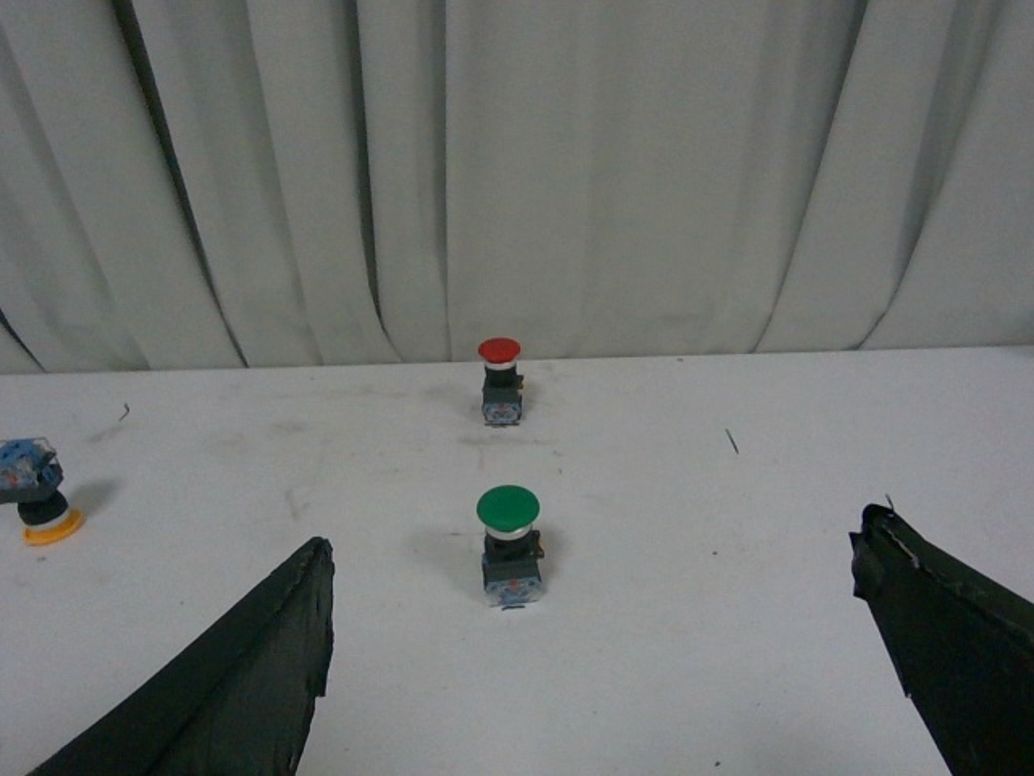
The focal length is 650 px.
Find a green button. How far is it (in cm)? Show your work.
Location: (508, 508)
Endpoints: (477, 509), (538, 509)
Span in the image = 538 − 477 = 61 px
Real span ≈ 3.8 cm
Distance = focal length × real span / span in the image = 650 × 3.8 / 61 = 40.5 cm
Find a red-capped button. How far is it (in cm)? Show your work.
Location: (501, 348)
Endpoints: (479, 350), (519, 350)
Span in the image = 519 − 479 = 40 px
Real span ≈ 3.6 cm
Distance = focal length × real span / span in the image = 650 × 3.6 / 40 = 58.5 cm
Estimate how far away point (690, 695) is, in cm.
36.4
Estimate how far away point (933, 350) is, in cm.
70.2
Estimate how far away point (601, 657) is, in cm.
38.7
